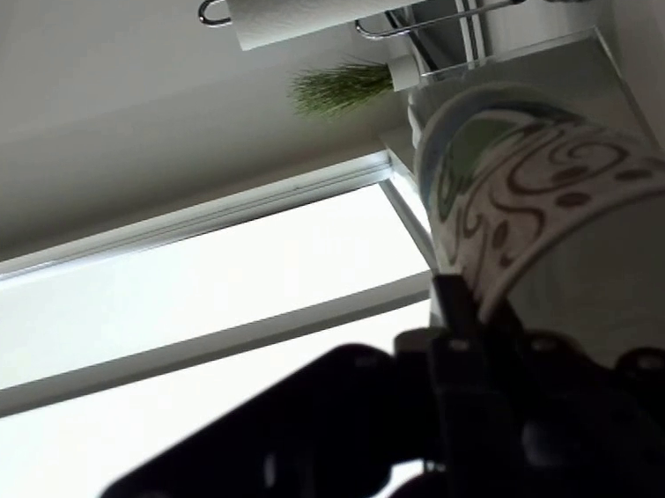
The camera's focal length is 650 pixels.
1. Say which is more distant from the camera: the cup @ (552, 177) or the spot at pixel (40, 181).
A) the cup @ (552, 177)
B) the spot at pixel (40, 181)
B
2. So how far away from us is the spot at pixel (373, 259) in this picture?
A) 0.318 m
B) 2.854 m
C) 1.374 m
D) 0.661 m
C
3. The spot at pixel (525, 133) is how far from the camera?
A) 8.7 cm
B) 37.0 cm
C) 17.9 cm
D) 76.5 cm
C
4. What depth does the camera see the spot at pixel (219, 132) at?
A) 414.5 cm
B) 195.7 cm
B
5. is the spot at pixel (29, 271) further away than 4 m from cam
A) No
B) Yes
A
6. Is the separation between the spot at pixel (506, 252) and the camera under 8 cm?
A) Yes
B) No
B
